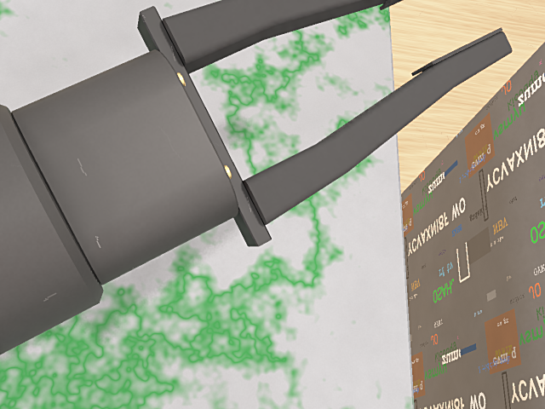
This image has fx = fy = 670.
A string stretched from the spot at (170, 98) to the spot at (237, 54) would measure 250 mm.
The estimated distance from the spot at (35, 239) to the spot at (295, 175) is 89 mm.
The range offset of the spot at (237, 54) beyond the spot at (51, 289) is 260 mm.
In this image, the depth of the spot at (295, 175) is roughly 233 mm.
